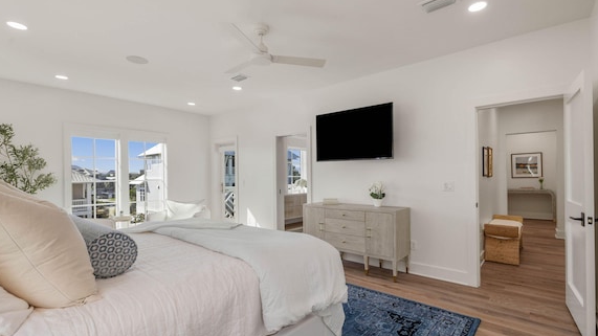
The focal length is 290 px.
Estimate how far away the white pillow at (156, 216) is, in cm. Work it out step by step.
Edge pixels: (146, 217), (167, 215)
Physical size: about 34.8 cm
Size in the image = sqrt((167 - 146)^2 + (217 - 215)^2) = 21 px
Distance from the camera = focal length * physical size / size in the image = 290 * 34.8 / 21 = 480.6 cm
